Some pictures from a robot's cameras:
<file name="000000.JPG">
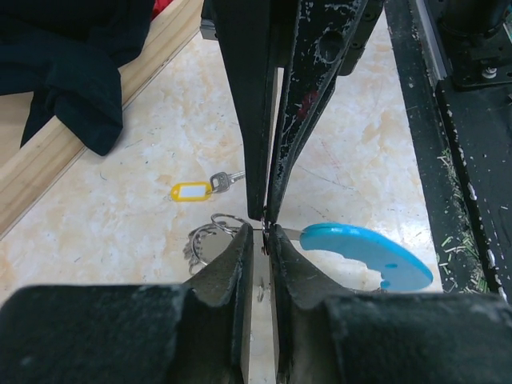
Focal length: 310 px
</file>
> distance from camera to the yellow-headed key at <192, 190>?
The distance from the camera to the yellow-headed key at <192, 190> is 13.8 in.
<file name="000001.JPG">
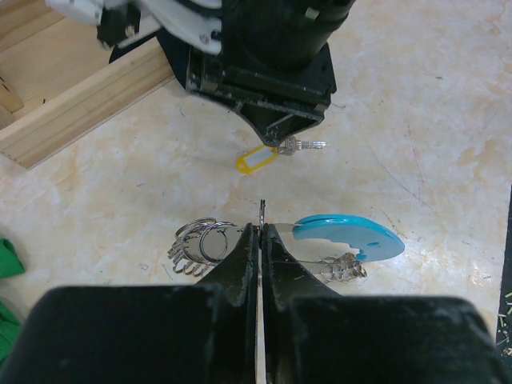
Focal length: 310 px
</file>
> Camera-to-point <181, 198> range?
Point <181, 198> sits 13.1 in from the camera.
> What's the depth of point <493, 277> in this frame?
Point <493, 277> is at a depth of 10.6 in.
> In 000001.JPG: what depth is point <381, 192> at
Point <381, 192> lies at roughly 12.3 in from the camera.
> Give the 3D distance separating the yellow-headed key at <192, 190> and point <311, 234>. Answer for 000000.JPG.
Measured in 3D, the distance from the yellow-headed key at <192, 190> to point <311, 234> is 9.0 in.
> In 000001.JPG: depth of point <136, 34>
The estimated depth of point <136, 34> from the camera is 6.9 in.
